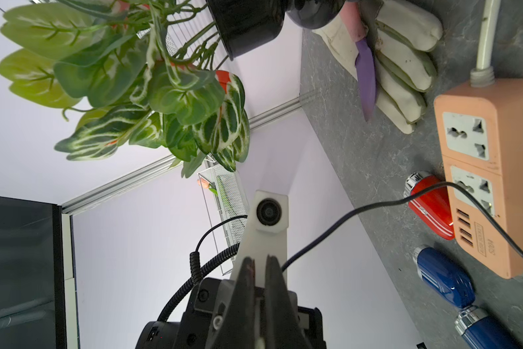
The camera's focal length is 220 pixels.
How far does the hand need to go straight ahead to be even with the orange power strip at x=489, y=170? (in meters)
The axial distance from the jaws to the orange power strip at x=489, y=170 is 0.083 m.

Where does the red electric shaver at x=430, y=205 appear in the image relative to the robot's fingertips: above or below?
In the image, the red electric shaver at x=430, y=205 is above the robot's fingertips.

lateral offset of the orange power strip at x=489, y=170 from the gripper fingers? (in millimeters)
I need to move sideways to line up with the orange power strip at x=489, y=170, and the move is 177 mm to the right.

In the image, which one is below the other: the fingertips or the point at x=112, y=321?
The point at x=112, y=321 appears below the fingertips in the image.

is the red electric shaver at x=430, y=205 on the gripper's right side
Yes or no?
yes

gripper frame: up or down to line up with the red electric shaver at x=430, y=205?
In the tool frame, pointing straight at the red electric shaver at x=430, y=205 requires the gripper to move down.

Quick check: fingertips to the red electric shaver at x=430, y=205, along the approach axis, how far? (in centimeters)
Ignoring sideways offset, the red electric shaver at x=430, y=205 is ahead of the fingertips along the approach axis by 14.0 cm.

